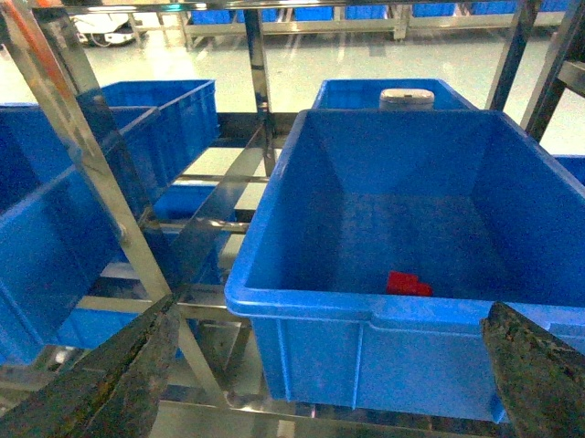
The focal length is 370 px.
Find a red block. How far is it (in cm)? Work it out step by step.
Location: (408, 283)
Endpoints: (387, 282), (430, 286)
Size in pixels = √((430 - 387)² + (286 - 282)²) = 43 px
Actual size ≈ 5.4 cm
Distance from the camera = focal length × actual size / size in pixels = 370 × 5.4 / 43 = 46.5 cm
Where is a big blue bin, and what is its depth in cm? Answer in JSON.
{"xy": [366, 315], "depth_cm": 26.7}
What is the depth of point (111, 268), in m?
0.622
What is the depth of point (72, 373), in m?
0.070
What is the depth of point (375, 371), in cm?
32.2
